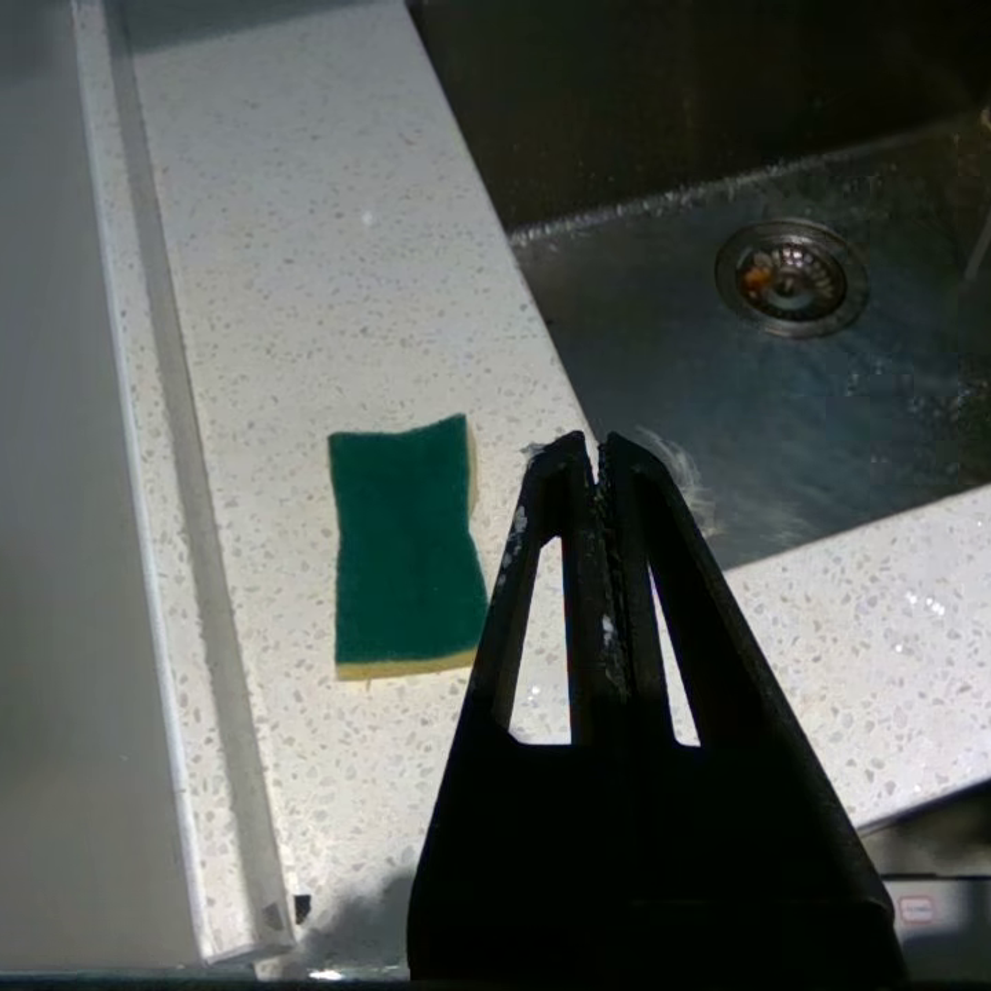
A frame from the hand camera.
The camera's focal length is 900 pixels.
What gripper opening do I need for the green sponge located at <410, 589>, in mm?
Roughly 51 mm.
